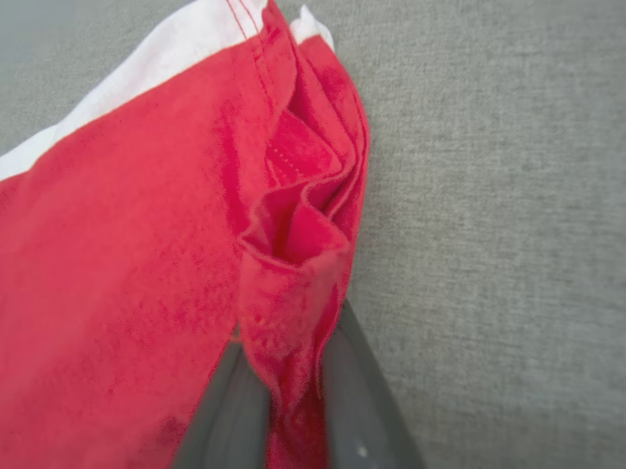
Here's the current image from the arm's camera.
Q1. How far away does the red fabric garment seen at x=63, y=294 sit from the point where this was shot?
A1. 11.6 cm

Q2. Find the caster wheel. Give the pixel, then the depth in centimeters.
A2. This image doesn't seem to have a caster wheel in it.

